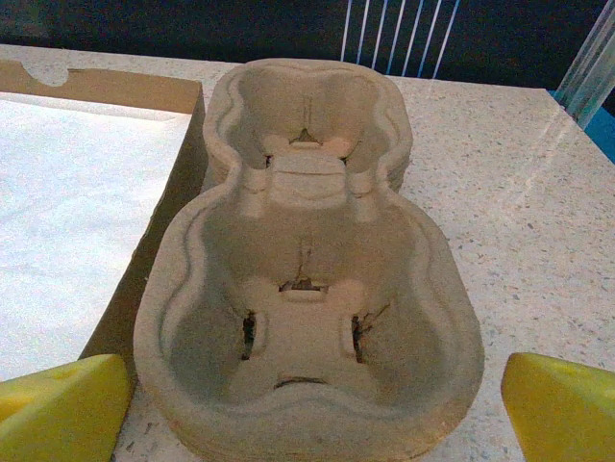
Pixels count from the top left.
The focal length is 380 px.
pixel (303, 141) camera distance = 23.6 centimeters
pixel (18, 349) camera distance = 14.2 centimeters
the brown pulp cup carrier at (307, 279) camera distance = 16.5 centimeters
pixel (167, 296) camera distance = 11.5 centimeters
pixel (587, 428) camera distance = 6.7 centimeters
